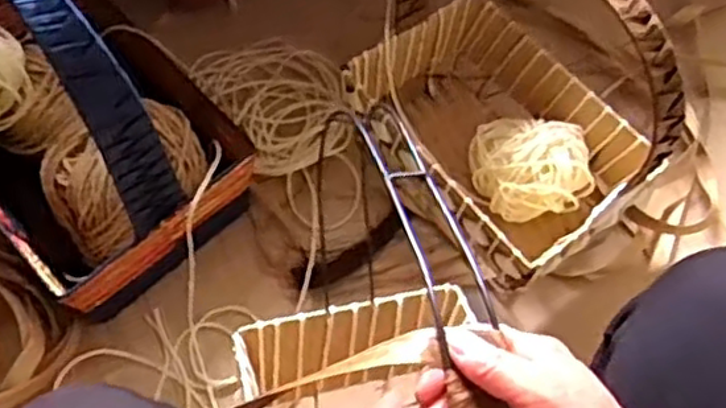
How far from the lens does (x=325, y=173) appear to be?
1083mm

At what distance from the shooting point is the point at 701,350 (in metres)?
0.576

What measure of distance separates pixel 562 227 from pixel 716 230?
0.660 feet

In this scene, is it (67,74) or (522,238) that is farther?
(522,238)

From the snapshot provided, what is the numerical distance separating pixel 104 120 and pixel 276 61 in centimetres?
51.1

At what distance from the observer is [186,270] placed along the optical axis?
992 mm

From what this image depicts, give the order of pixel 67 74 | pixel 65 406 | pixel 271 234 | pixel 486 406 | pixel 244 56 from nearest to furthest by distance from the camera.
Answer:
pixel 486 406, pixel 65 406, pixel 67 74, pixel 271 234, pixel 244 56

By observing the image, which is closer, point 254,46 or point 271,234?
point 271,234

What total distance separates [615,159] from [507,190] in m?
0.159

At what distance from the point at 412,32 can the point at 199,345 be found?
47.4 cm

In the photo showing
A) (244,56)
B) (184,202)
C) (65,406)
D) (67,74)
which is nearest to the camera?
(65,406)

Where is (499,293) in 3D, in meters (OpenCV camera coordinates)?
(0.172, 0.112, 1.038)

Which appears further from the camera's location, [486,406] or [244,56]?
[244,56]

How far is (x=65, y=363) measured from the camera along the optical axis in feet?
3.173

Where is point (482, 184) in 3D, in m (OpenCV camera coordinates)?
(0.152, -0.026, 1.041)

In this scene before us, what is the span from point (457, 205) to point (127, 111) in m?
0.396

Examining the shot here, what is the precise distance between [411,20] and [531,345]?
69.1 centimetres

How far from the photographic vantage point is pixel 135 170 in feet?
2.519

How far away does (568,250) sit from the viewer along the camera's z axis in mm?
913

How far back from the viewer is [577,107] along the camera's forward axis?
1043mm

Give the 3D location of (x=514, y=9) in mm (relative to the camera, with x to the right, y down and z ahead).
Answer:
(242, -311, 1295)

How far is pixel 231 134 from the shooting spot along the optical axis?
97.9cm

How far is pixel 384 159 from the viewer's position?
101.9cm
